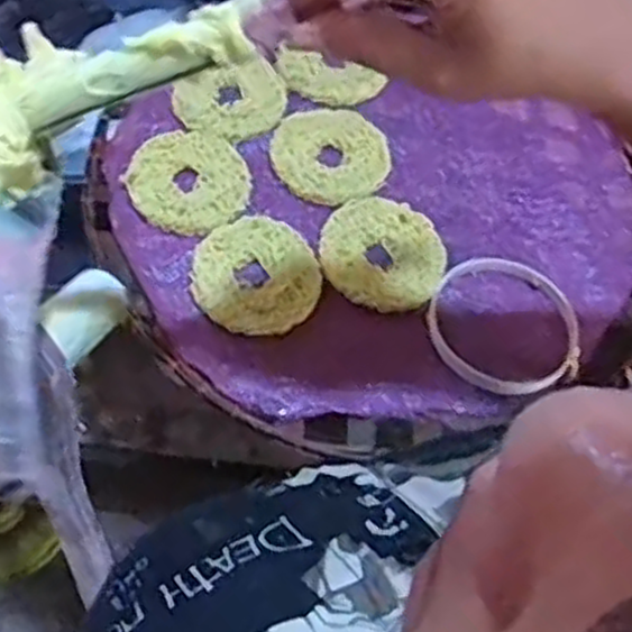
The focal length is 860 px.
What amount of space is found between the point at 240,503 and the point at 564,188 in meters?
0.33

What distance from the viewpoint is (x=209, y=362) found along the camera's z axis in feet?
1.66

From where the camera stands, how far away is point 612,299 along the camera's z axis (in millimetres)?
558

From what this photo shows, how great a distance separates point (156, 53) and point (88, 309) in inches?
6.61

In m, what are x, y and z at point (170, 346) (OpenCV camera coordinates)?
(-0.087, 0.018, 0.507)

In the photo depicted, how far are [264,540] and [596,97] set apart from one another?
21.4 centimetres

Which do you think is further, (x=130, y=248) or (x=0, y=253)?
(x=130, y=248)

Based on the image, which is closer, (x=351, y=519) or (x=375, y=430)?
(x=351, y=519)

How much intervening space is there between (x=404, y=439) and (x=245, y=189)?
0.639 feet

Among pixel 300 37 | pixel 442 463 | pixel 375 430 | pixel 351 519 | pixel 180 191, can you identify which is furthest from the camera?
pixel 180 191

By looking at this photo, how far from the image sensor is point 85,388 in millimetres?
713

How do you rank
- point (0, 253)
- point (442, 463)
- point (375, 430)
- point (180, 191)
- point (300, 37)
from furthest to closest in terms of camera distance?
point (180, 191) > point (375, 430) > point (442, 463) > point (300, 37) > point (0, 253)

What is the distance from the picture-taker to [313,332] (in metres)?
0.53

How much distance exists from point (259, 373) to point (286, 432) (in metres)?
0.04

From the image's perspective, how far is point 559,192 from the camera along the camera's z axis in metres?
0.60

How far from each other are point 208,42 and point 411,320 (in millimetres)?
277

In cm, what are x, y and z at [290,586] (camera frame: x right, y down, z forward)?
(-1.0, 9.7, 32.0)

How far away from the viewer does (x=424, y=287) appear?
54.5cm

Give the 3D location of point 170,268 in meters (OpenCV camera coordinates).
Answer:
(-0.092, -0.030, 0.534)

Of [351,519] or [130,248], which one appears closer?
[351,519]

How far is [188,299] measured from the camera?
1.718 feet

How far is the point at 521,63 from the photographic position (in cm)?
29.8

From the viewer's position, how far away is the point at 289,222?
21.90 inches
